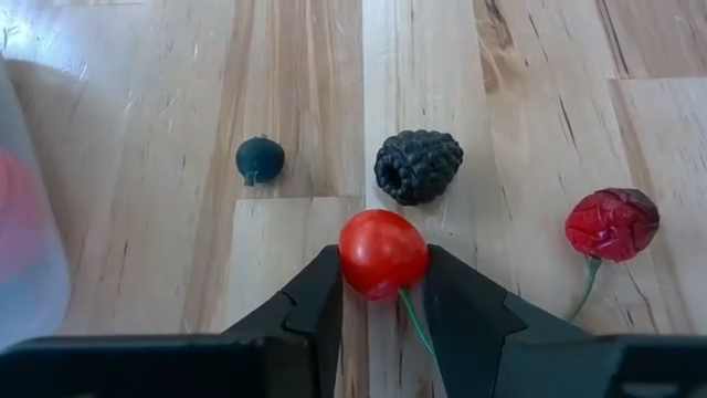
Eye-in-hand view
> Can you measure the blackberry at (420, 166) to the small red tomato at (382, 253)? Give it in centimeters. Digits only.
2.6
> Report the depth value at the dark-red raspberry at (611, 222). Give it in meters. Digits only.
0.096
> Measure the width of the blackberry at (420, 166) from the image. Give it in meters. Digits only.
0.026
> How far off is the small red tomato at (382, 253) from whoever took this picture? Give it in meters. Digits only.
0.097
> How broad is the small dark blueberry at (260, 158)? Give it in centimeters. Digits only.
1.5
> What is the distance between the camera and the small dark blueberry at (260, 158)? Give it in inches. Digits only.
4.5
